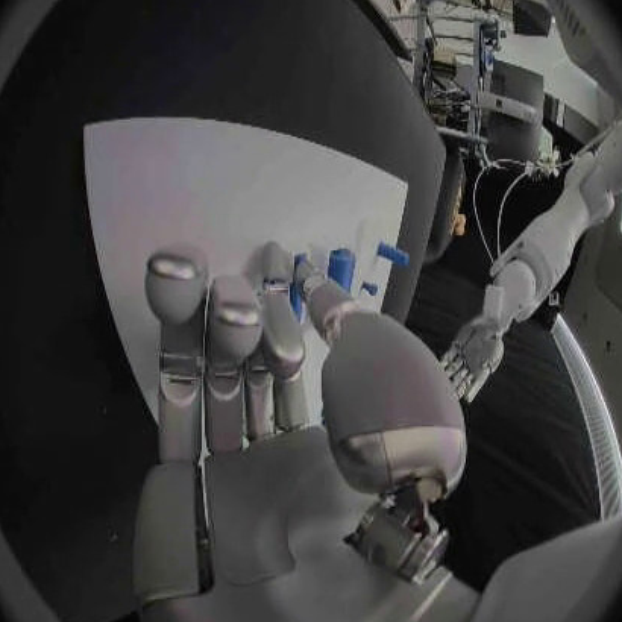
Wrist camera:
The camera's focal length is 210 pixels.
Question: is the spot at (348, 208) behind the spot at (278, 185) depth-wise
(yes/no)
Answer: Yes

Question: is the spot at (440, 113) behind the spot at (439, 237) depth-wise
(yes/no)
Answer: No

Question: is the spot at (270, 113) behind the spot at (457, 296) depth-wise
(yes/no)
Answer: No

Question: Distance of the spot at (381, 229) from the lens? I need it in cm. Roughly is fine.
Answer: 28

